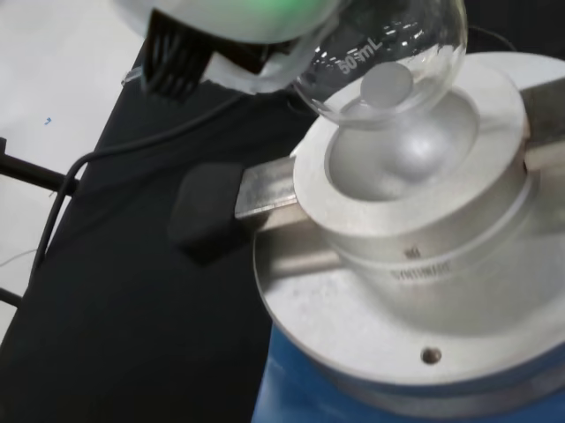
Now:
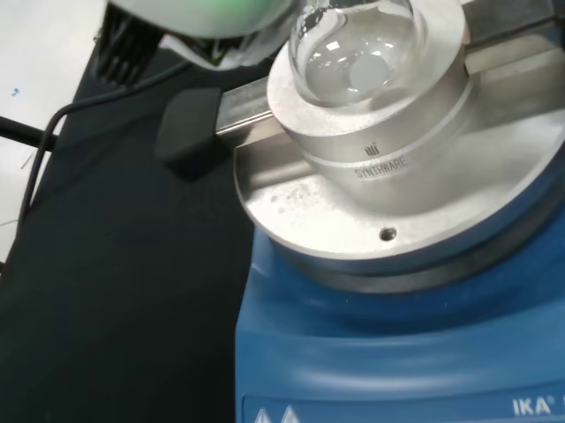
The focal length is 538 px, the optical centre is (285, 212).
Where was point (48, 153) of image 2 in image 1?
[68, 198]
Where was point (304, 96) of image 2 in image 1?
[334, 185]
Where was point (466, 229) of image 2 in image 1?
[528, 360]
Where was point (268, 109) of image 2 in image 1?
[294, 194]
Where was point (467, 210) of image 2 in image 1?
[528, 335]
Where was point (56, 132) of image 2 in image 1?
[77, 177]
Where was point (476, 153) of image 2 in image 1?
[537, 263]
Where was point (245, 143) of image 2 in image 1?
[267, 226]
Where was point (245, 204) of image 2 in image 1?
[264, 295]
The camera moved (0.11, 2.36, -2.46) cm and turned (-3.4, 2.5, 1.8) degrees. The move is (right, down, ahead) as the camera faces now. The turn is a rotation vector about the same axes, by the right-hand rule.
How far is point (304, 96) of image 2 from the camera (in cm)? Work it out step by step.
Match in image 1: (334, 185)
Lens distortion: small
Without the rotation = (334, 185) rotated by (3.4, -2.5, -1.8) degrees = (309, 152)
Disparity in y = 152 - 96 = 56 px
Pixels from centre = 152 - 212 = -60 px
Depth = (focal length * move down - pixels from centre * move ahead) / disparity = (538 * 2.36 - (-60) * (-2.46)) / 56 = (1269.68 - 147.6) / 56 = 1122.08 / 56 = 20.0 cm
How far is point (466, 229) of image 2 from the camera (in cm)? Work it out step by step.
Match in image 1: (528, 360)
Lens distortion: small
Without the rotation = (528, 360) rotated by (3.4, -2.5, -1.8) degrees = (501, 317)
Disparity in y = 317 - 229 = 88 px
Pixels from centre = 317 - 212 = 105 px
Depth = (focal length * move down - pixels from centre * move ahead) / disparity = (538 * 2.36 - 105 * (-2.46)) / 88 = (1269.68 - (-258.3)) / 88 = 1527.98 / 88 = 17.4 cm
